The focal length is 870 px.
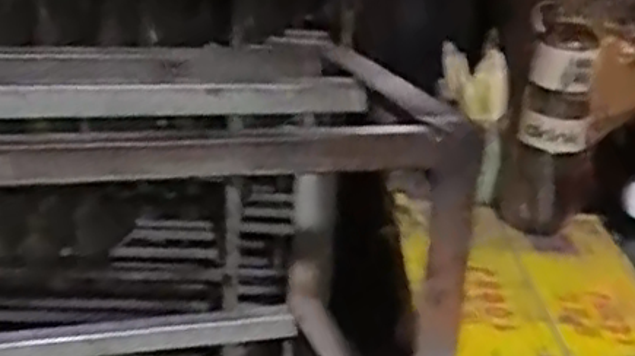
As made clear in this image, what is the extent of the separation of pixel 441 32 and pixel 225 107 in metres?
0.758

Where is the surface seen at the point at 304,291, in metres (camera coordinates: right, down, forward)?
(-0.011, 0.092, 0.712)

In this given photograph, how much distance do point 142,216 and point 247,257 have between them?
34.3 centimetres

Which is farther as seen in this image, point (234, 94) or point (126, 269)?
point (126, 269)

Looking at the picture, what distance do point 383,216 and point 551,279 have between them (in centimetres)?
23.5

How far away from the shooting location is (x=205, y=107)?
21.10 inches

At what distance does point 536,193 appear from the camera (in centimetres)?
95.5

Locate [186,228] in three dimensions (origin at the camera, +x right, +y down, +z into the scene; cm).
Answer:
(-28.5, 10.9, 190.1)

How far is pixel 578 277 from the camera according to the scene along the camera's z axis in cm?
84.6

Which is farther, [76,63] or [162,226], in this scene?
[162,226]

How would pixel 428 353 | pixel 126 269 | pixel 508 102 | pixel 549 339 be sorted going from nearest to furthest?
pixel 428 353 → pixel 549 339 → pixel 508 102 → pixel 126 269

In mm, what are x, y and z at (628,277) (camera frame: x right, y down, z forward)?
(303, 97, 839)

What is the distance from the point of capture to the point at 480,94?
980 millimetres

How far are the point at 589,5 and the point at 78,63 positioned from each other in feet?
1.950

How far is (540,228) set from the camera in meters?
0.956

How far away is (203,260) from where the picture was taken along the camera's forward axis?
1.918m

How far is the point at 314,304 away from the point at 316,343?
4.0cm

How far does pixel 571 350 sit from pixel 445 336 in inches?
10.29

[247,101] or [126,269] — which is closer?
[247,101]

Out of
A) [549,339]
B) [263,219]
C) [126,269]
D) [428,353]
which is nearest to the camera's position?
[428,353]

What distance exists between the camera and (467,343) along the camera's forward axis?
2.341ft

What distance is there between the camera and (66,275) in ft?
5.906

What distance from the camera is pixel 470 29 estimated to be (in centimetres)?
115.9
